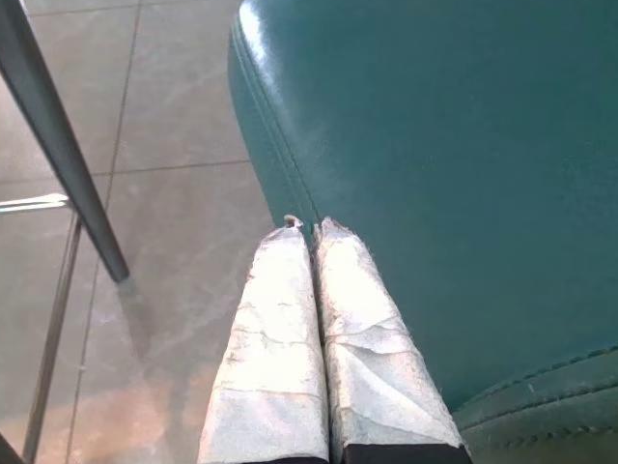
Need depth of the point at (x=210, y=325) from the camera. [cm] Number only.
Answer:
96.9
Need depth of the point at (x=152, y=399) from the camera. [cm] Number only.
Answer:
88.3
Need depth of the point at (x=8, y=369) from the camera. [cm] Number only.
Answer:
91.3
